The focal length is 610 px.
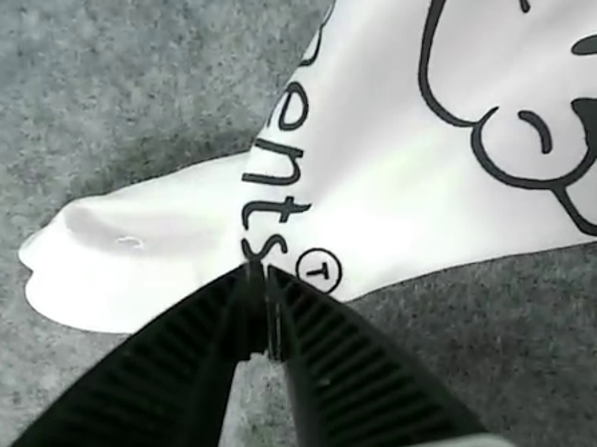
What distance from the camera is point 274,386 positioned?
0.20 m

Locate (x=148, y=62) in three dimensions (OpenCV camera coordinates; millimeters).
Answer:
(-38, -41, 153)

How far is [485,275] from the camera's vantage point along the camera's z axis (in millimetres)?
181

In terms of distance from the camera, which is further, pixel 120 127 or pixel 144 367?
pixel 120 127

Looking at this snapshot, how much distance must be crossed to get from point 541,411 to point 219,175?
0.13 meters

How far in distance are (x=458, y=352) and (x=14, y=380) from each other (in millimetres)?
142

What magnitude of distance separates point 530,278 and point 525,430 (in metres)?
0.06

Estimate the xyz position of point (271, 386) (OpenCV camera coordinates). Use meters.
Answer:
(-0.009, 0.052, 0.199)

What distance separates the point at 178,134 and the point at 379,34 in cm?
6.1

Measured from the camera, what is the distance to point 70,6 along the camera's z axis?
0.15 metres

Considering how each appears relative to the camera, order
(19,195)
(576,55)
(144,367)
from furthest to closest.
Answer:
(19,195) → (576,55) → (144,367)

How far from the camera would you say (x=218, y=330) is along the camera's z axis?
109 millimetres

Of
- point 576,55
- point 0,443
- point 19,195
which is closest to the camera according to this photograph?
point 576,55

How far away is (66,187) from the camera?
0.17 m

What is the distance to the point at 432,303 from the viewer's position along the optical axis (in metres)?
0.19

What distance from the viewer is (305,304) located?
0.12 m

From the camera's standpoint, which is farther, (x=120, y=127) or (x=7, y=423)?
(x=7, y=423)

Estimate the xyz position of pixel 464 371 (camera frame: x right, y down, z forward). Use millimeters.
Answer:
(52, 47, 197)

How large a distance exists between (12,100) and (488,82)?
122 mm

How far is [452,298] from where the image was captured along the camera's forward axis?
18.5 centimetres

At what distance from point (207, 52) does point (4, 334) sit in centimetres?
11.1

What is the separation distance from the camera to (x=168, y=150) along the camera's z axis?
0.17 metres

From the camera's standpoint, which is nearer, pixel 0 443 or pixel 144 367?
pixel 144 367
